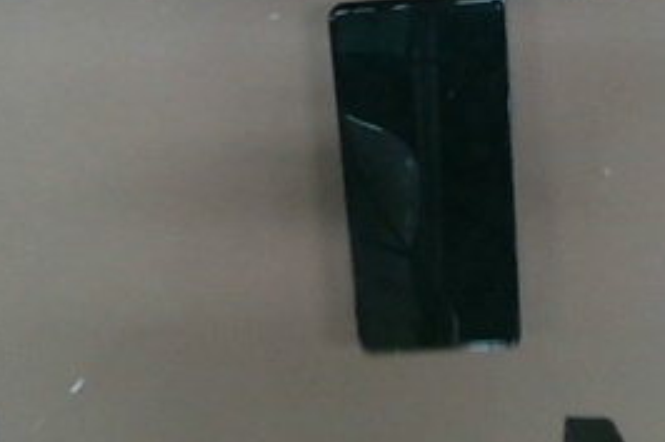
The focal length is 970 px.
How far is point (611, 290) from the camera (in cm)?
42.5
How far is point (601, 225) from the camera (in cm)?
41.7
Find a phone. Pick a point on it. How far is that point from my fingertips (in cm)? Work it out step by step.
Where the fingertips would meet: at (287, 438), depth ≈ 16.4 cm
Phone: at (421, 63), depth ≈ 39.2 cm
Ahead = object depth - fingertip depth = 39.2 - 16.4 = 22.8 cm
Right of the fingertips ≈ 3.9 cm
Down from the fingertips ≈ -6.9 cm
Total distance = √(ahead² + right² + down²) = √(22.8² + 3.9² + (-6.9)²) = 24.1 cm
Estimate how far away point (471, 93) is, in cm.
39.5
